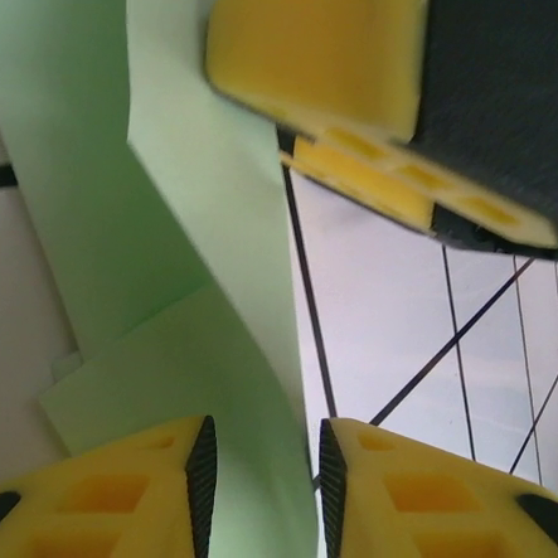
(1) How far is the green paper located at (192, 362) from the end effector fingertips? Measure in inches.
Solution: around 1.1 inches
